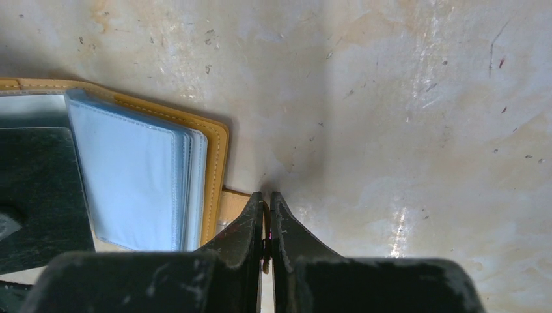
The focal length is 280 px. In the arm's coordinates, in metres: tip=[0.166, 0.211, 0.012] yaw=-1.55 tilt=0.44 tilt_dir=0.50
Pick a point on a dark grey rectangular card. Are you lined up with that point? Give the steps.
Dark grey rectangular card: at (41, 182)
Spot straight below the gripper: (269, 195)
Offset right in the image ~ -0.109 m
Offset up in the image ~ 0.011 m
Image right, in the arm's axes = (cos(yaw), sin(yaw)) = (cos(-1.55), sin(-1.55)) = (0.021, -1.000)
Image up, in the arm's axes = (-sin(yaw), cos(yaw)) = (1.000, 0.021)
Move = offset right * image right + offset up * image up = -0.109 * (0.021, -1.000) + 0.011 * (1.000, 0.021) = (0.009, 0.109) m
New position = tip + move = (0.166, 0.211) + (0.009, 0.109) = (0.175, 0.320) m
Distance to move = sqrt(0.009**2 + 0.109**2) = 0.109 m
Lined up (within 0.02 m)? 0.109 >= 0.02, so no
